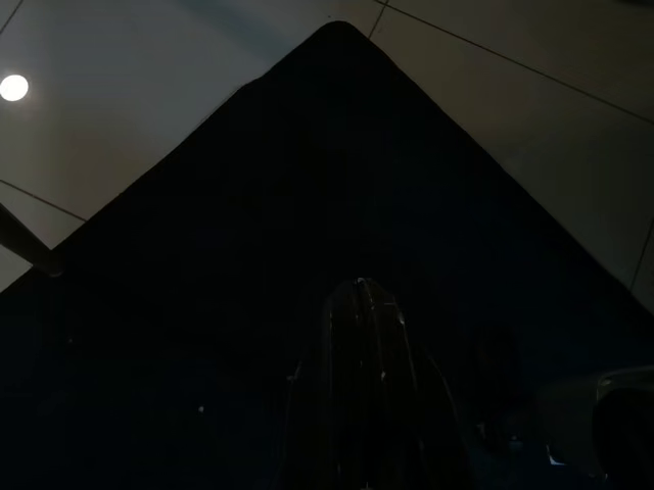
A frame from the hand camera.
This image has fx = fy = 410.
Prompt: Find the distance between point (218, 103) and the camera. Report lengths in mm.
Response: Roughly 703 mm

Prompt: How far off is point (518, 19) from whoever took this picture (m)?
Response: Roughly 0.816 m

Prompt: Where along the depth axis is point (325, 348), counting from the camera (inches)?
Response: Roughly 3.2 in

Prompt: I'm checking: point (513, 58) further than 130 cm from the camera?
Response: No

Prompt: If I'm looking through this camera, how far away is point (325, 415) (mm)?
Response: Roughly 69 mm

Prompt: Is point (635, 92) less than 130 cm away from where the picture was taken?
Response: Yes

